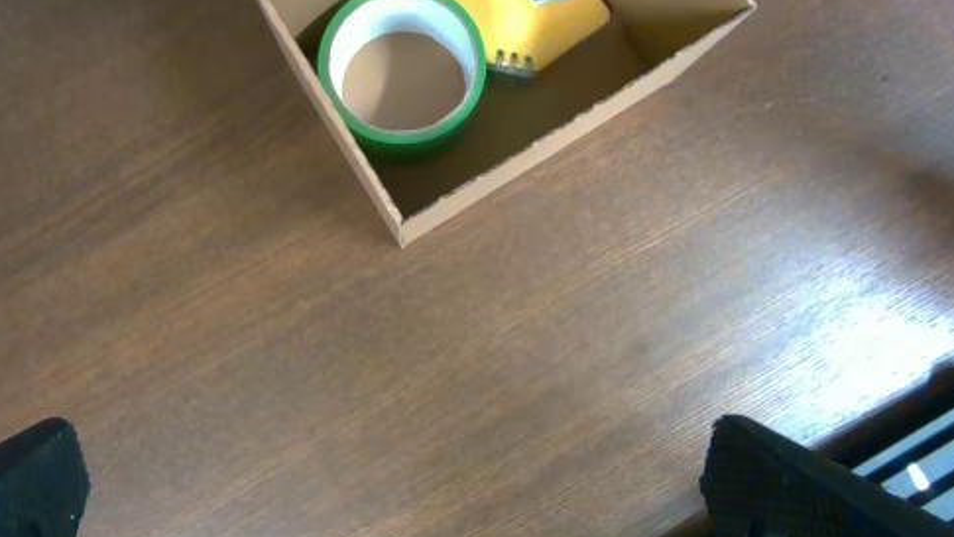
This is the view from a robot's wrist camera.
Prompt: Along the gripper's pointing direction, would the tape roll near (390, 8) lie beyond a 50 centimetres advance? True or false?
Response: False.

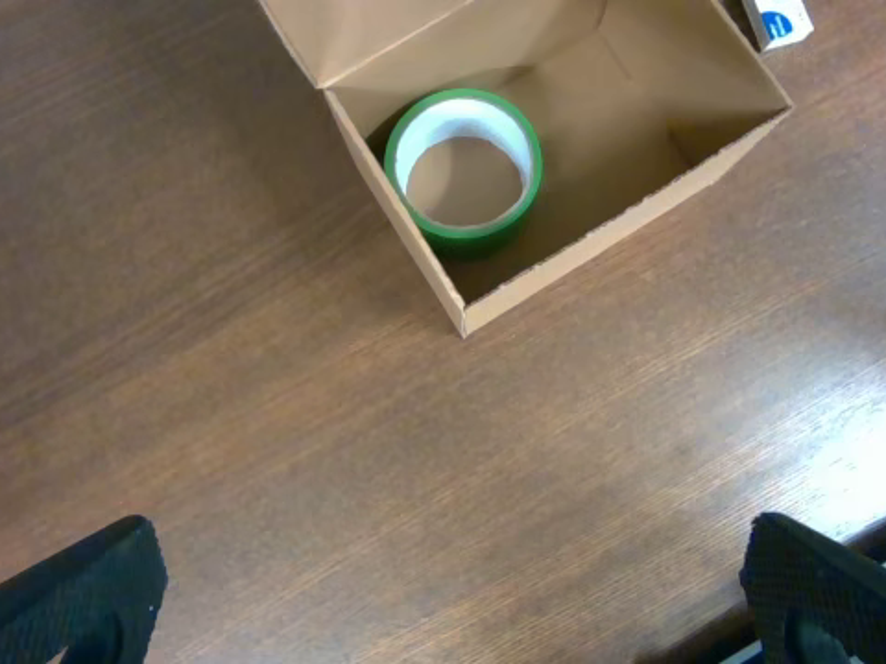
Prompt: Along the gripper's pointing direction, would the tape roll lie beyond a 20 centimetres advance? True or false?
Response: True.

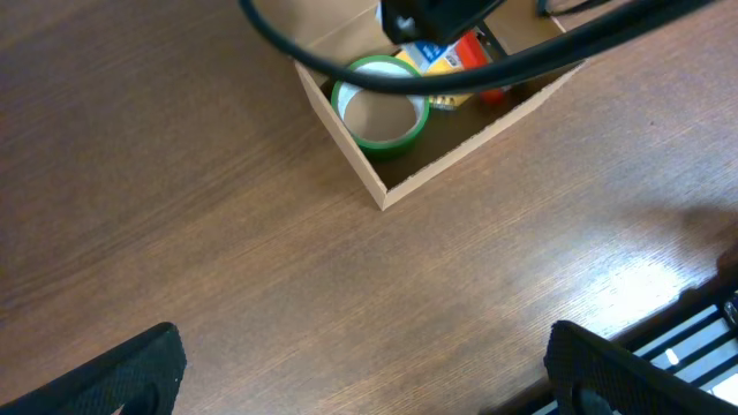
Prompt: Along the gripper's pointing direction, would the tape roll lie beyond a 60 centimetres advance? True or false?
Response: False.

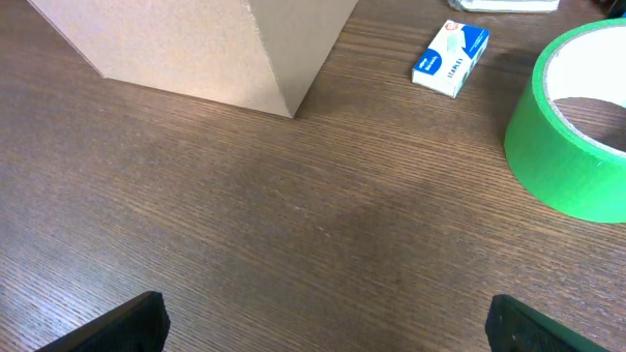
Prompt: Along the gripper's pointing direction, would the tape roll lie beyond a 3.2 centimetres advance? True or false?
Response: True.

